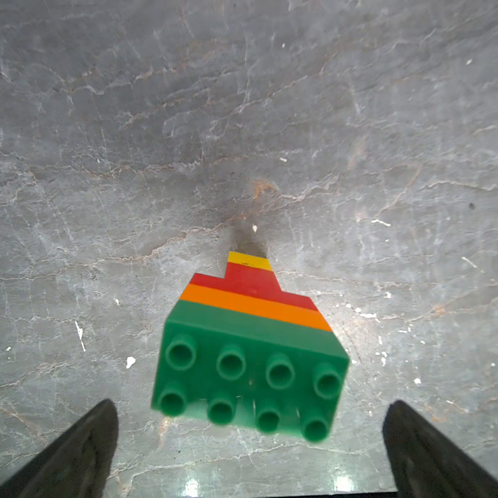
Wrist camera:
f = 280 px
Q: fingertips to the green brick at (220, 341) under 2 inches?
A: yes
